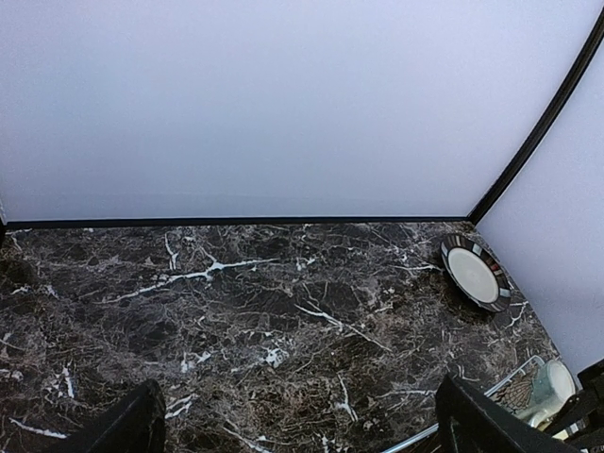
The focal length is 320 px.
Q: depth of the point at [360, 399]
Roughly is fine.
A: 39 centimetres
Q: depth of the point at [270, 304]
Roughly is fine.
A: 46 centimetres
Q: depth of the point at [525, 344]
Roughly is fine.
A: 57 centimetres
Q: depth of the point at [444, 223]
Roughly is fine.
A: 80 centimetres
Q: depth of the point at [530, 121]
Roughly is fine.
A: 67 centimetres
